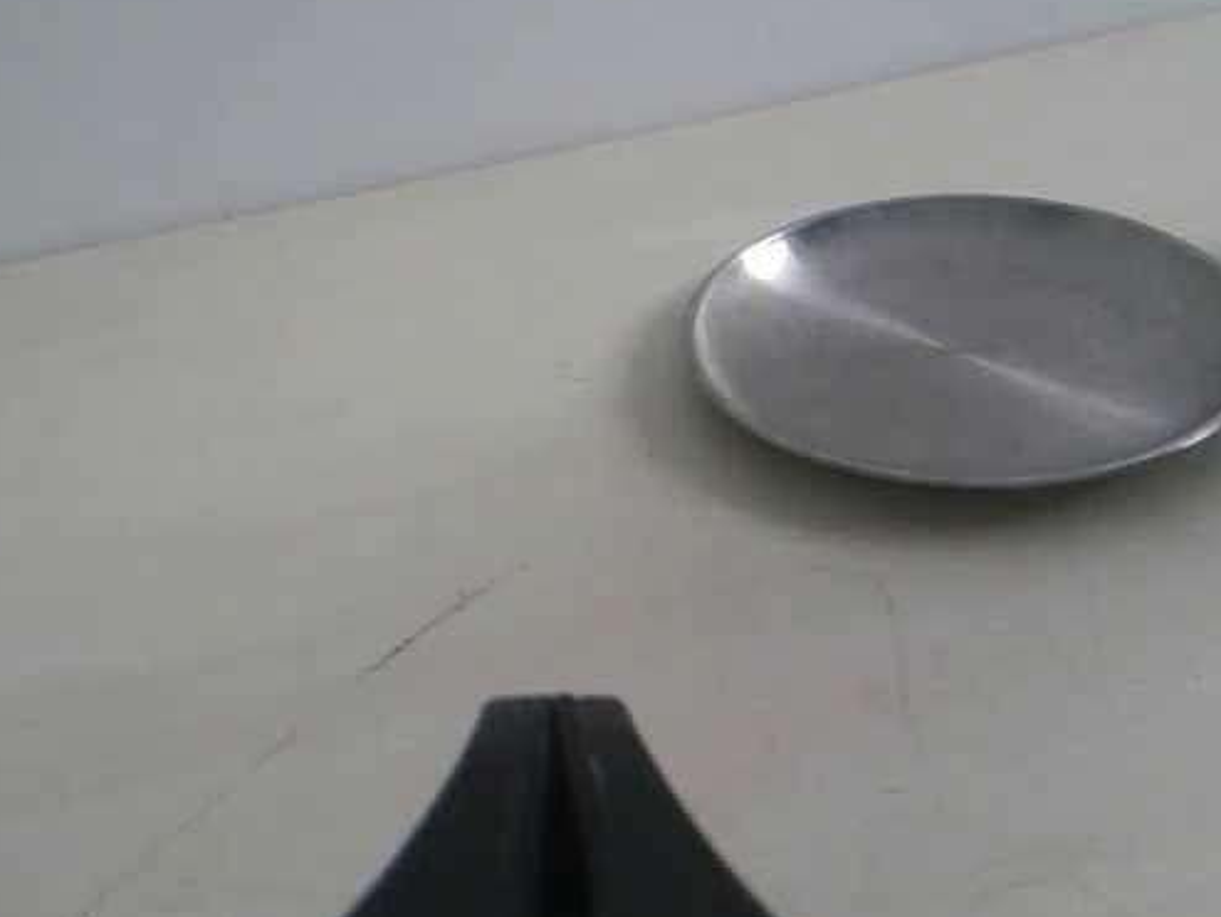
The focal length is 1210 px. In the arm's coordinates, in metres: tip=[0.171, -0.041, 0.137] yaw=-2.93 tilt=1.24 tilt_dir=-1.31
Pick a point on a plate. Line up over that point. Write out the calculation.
Plate: pixel (975, 332)
Spot straight below the gripper: below the image
Offset right in the image ≈ 0.137 m
Offset up in the image ≈ 0.321 m
Image right, in the arm's axes = (cos(yaw), sin(yaw)) = (cos(-2.93), sin(-2.93)) = (-0.978, -0.210)
Image up, in the arm's axes = (-sin(yaw), cos(yaw)) = (0.210, -0.978)
Move = offset right * image right + offset up * image up = 0.137 * (-0.978, -0.210) + 0.321 * (0.210, -0.978) = (-0.067, -0.343) m
Target = tip + move = (0.171, -0.041) + (-0.067, -0.343) = (0.104, -0.384) m
Distance to move = sqrt((-0.067)^2 + (-0.343)^2) = 0.349 m
Lined up to begin with (within 0.02 m)? 0.349 >= 0.02, so no
